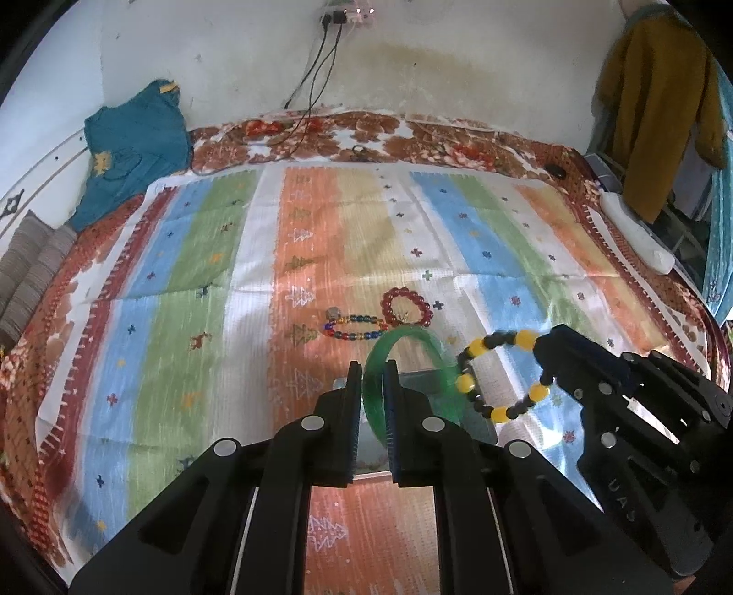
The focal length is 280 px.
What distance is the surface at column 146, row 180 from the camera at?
52.6 cm
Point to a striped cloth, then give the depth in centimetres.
column 183, row 274, 37.0 cm
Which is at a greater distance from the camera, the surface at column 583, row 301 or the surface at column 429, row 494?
The surface at column 583, row 301
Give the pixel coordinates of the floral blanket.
column 412, row 137
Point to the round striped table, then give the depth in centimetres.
Not in frame
